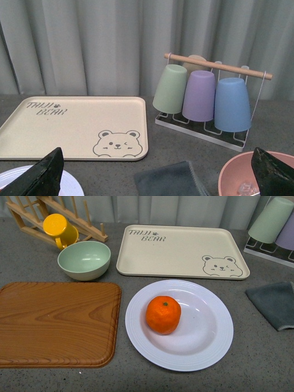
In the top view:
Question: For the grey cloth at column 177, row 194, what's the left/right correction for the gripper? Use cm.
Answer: right 7.1 centimeters

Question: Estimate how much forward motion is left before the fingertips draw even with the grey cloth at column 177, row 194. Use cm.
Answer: 20.6 centimeters

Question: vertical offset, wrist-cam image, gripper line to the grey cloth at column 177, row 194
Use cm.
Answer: down 29.1 centimeters

